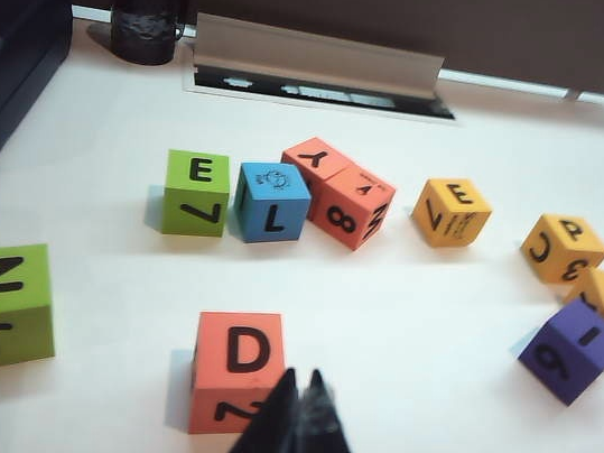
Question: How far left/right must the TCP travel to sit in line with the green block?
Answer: left: 17.9 cm

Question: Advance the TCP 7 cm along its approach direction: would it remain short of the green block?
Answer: yes

